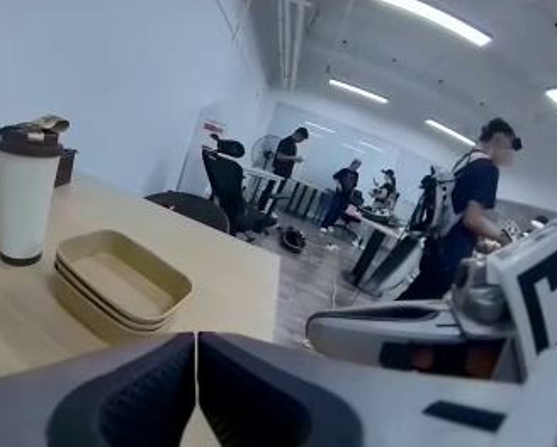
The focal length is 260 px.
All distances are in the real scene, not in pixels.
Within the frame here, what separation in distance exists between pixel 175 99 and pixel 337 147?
415.7 cm

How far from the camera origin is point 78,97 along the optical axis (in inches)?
31.94

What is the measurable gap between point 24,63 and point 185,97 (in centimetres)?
147.3

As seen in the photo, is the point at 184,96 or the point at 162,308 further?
the point at 184,96

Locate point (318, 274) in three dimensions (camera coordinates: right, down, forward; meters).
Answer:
(0.469, 0.585, 3.070)

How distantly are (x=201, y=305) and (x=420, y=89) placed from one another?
20.643ft

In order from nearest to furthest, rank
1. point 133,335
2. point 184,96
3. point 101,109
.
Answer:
point 133,335 < point 101,109 < point 184,96

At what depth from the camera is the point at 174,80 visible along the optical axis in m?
1.59

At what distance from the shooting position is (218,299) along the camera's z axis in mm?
420

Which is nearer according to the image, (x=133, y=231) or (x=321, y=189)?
(x=133, y=231)

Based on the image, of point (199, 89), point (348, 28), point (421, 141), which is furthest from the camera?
point (421, 141)

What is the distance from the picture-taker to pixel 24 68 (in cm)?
49.1

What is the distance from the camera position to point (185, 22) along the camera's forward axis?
4.626ft

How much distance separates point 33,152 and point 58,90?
87.6 centimetres

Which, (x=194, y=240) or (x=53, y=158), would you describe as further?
(x=194, y=240)

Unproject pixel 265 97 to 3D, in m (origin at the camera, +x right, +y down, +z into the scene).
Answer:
(-0.159, -2.629, 5.101)

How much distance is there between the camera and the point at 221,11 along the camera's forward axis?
1854 millimetres

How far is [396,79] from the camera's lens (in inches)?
196.32

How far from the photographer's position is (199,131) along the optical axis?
2358mm

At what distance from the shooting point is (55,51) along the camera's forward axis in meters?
0.59

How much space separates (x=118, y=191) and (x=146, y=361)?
77.2 cm

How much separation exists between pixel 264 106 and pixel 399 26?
116.48 inches

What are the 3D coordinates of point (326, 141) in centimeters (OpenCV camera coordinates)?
(104.2, -165.2, 531.9)
